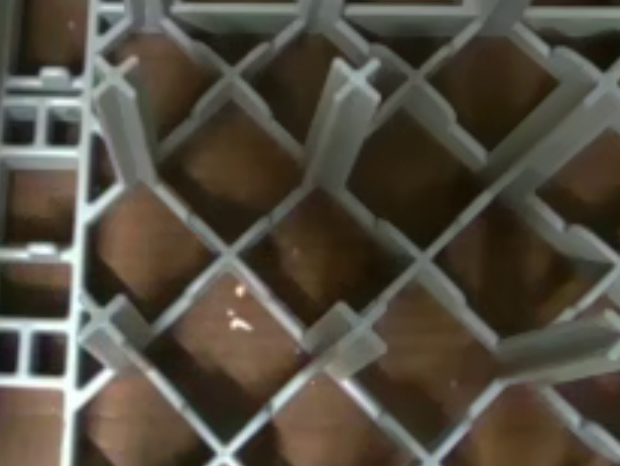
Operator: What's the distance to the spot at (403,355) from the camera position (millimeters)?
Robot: Roughly 296 millimeters.
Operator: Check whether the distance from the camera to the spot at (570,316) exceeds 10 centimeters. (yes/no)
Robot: Yes.
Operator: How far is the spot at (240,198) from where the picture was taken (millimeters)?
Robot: Roughly 300 millimeters.
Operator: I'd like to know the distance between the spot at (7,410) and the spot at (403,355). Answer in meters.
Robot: Roughly 0.116 meters.
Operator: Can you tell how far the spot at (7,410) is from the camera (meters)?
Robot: Roughly 0.281 meters.
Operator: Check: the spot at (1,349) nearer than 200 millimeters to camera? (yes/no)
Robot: No.
